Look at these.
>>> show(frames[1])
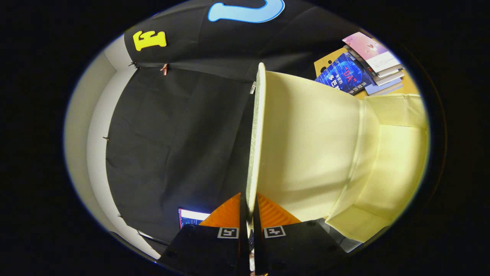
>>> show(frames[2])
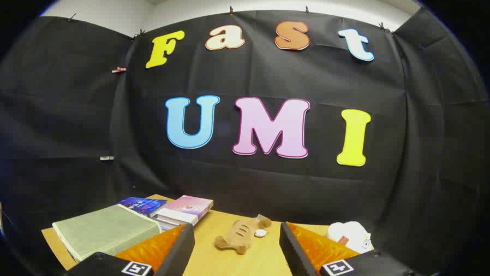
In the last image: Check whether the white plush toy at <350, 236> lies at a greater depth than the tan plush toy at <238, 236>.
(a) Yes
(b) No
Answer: (b)
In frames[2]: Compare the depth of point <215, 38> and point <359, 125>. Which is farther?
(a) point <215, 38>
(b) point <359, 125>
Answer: (a)
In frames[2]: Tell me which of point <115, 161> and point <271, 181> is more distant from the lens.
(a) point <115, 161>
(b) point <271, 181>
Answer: (a)
